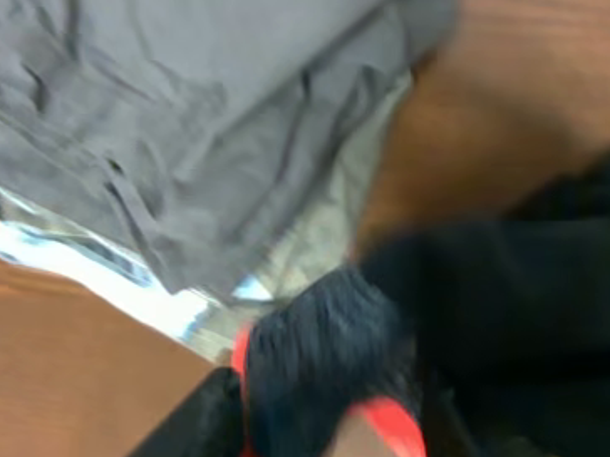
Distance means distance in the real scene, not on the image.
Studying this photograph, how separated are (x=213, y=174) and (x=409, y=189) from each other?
13.5 cm

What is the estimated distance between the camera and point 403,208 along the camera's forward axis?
33.8cm

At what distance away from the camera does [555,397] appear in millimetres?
269

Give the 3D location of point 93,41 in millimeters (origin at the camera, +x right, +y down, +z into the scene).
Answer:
(-136, -121, 351)

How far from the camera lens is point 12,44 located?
1.077 feet

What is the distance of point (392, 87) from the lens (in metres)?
0.326

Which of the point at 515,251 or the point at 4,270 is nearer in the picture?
the point at 515,251

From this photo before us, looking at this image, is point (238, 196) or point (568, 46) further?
point (568, 46)

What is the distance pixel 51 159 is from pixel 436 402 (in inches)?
12.36

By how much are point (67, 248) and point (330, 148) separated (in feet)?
0.548

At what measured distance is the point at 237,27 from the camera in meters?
0.328

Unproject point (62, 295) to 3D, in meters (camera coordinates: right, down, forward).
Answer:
(-0.161, 0.044, 0.374)

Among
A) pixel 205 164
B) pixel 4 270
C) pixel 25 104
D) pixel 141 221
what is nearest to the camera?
pixel 205 164

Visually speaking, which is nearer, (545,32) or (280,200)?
(280,200)

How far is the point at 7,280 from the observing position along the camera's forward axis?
0.388 metres

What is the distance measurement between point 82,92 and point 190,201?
136 millimetres

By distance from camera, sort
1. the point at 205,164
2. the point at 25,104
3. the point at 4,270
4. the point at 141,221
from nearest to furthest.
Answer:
the point at 205,164
the point at 141,221
the point at 25,104
the point at 4,270

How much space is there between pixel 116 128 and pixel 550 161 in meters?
0.266

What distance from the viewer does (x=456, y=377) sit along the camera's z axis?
280 mm

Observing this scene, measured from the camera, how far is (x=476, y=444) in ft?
0.214

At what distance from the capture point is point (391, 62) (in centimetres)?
29.1

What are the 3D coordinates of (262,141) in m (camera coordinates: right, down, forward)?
(-0.021, -0.044, 0.272)

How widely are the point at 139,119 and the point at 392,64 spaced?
0.508 feet
